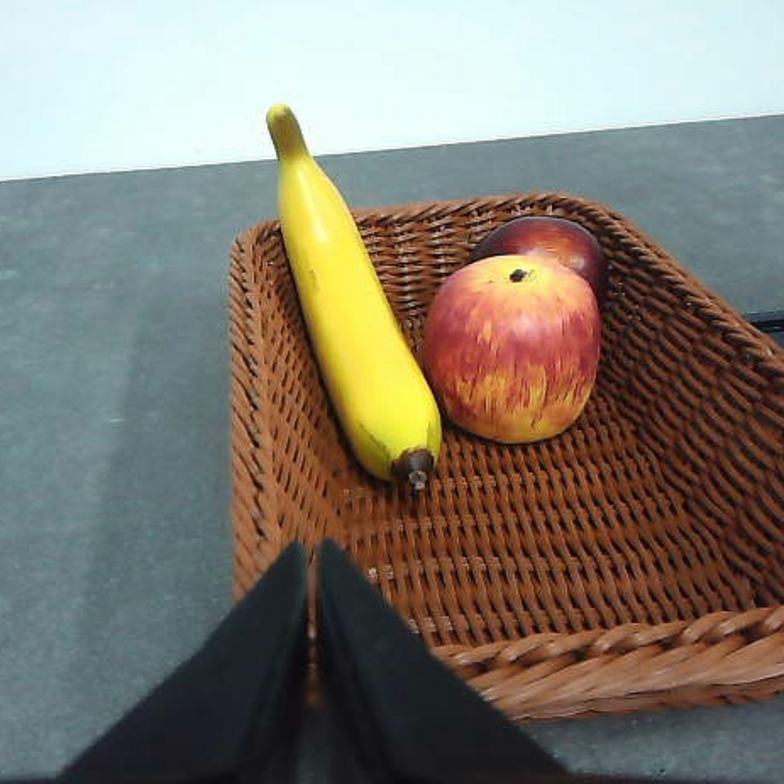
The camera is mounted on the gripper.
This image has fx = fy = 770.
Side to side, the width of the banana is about 3.6 centimeters.
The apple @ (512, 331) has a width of 6.9 centimeters.
